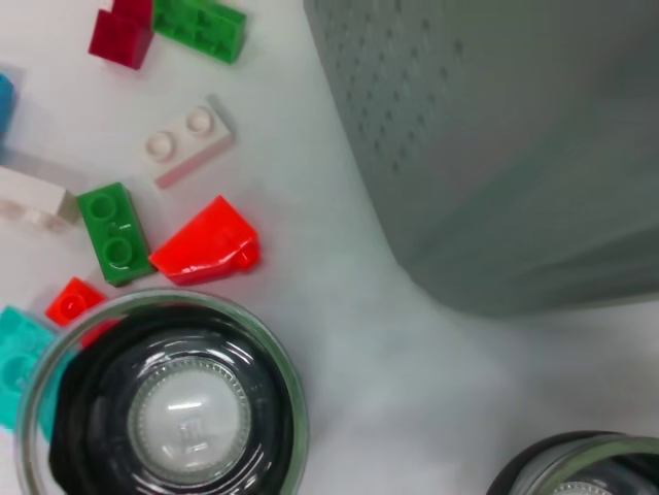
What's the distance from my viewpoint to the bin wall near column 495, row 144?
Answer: 9.7 cm
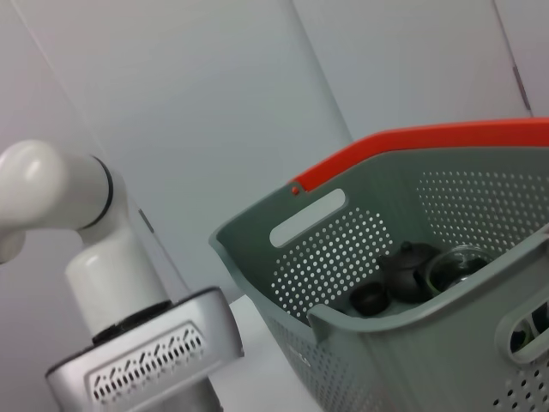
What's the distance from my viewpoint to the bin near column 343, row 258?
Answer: 62.1 cm
